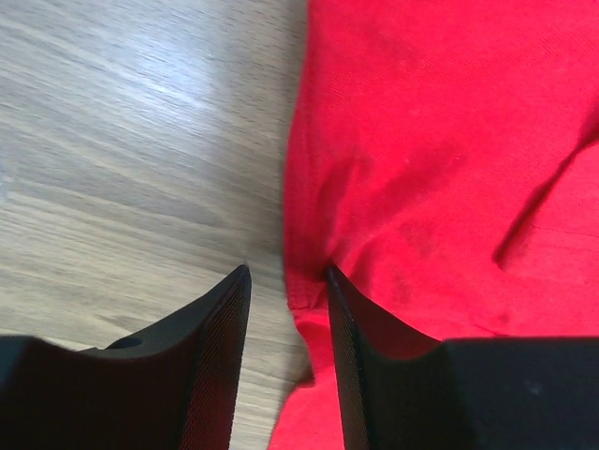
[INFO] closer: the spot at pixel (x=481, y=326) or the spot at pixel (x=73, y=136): the spot at pixel (x=73, y=136)
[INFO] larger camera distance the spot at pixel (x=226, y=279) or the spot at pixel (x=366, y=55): the spot at pixel (x=226, y=279)
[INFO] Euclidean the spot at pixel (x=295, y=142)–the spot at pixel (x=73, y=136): 7.2 centimeters
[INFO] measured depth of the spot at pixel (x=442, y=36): 10.1 centimeters
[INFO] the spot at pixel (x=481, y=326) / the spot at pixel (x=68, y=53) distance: 19.5 centimeters
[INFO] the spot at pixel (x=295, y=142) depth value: 11.9 centimeters
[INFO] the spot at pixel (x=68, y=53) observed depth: 10.5 centimeters
